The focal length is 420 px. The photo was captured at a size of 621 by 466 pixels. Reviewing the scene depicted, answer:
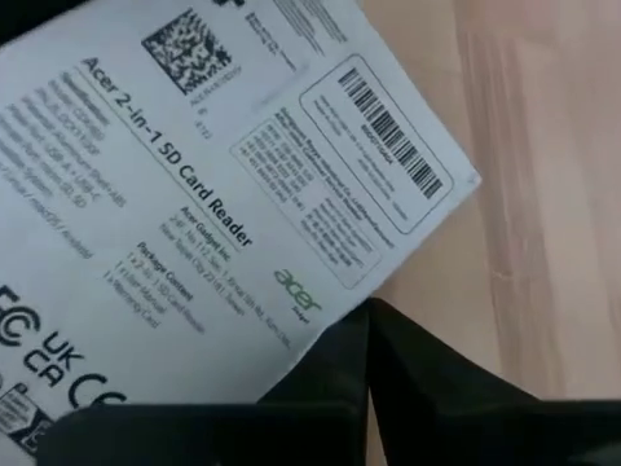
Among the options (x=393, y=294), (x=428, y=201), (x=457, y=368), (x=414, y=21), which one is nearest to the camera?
(x=457, y=368)

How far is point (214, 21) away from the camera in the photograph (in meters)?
0.085

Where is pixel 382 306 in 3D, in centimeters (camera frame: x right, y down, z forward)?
(1.7, 1.7, 9.8)

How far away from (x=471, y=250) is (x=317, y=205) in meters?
0.065

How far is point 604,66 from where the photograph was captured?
0.563 ft

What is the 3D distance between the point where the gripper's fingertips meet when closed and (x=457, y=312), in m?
0.035

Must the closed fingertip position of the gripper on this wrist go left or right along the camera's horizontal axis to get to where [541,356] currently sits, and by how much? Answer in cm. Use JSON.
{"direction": "right", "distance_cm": 5.8}

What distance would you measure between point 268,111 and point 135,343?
0.053m

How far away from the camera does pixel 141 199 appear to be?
82 millimetres

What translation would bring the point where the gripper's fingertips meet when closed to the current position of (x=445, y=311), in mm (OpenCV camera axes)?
(27, 3, 14)

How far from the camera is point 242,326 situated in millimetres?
86

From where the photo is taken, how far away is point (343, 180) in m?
0.092

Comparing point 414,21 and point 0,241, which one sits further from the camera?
point 414,21

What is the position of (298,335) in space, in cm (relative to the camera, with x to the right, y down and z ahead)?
(-0.3, 2.2, 8.9)

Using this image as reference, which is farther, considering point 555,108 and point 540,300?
point 555,108

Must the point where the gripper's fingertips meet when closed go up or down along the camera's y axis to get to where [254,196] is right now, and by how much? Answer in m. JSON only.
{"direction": "up", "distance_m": 0.028}

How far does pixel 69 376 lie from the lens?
78 millimetres

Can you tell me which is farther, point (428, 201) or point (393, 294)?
point (393, 294)

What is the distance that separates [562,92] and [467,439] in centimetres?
16.1

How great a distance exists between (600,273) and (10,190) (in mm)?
168

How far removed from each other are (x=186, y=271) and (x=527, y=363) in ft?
0.341

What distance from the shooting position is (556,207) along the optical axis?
0.144m

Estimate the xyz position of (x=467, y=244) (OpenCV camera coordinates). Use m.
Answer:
(0.050, 0.004, 0.131)

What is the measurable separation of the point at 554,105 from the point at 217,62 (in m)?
0.134

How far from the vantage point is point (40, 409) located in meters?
0.076

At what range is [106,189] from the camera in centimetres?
8.0

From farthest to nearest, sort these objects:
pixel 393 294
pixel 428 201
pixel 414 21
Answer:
pixel 414 21, pixel 393 294, pixel 428 201
